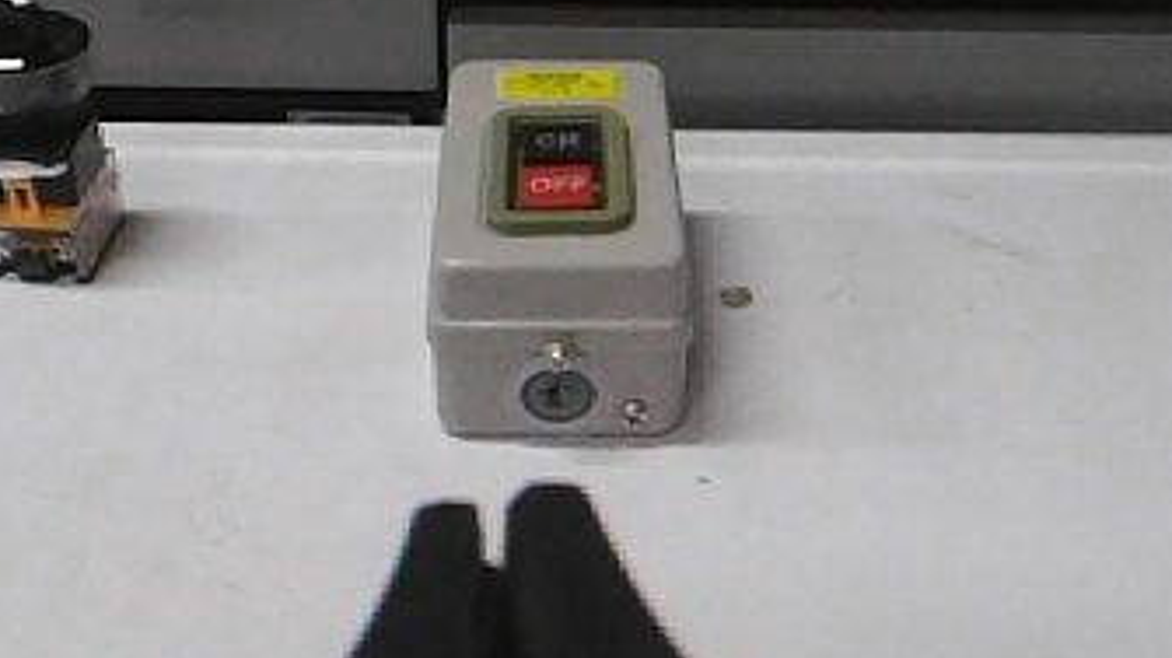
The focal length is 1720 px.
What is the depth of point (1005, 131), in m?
0.522
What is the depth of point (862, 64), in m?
0.516
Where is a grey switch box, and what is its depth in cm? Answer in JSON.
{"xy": [561, 250], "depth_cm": 37.5}
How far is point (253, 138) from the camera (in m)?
0.523
